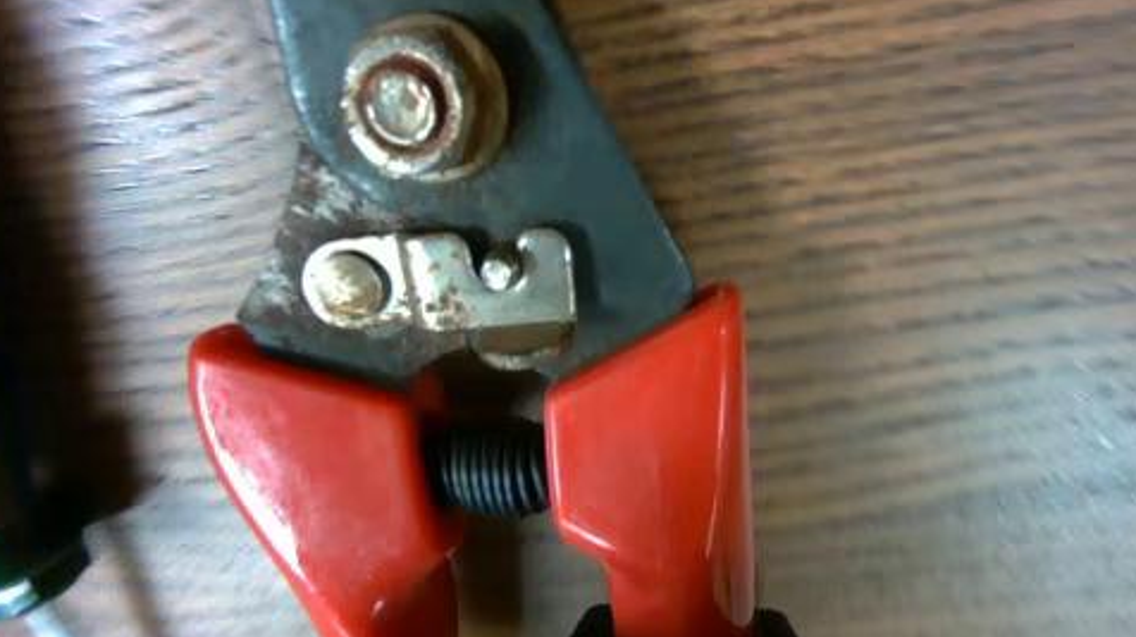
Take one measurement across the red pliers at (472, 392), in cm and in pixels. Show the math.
Real size ≈ 5.0 cm
Edge pixels: (217, 470), (738, 311)
Apparent size = √((738 - 217)² + (470 - 311)²) = 545 px
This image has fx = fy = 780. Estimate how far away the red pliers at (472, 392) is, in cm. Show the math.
Distance = focal length × real size / apparent size = 780 × 5.0 / 545 = 7.2 cm
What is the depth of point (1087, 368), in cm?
8.6
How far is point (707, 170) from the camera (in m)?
0.076
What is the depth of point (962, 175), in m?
0.077
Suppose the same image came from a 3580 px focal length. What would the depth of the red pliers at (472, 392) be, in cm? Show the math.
Distance = focal length × real size / apparent size = 3580 × 5.0 / 545 = 32.8 cm
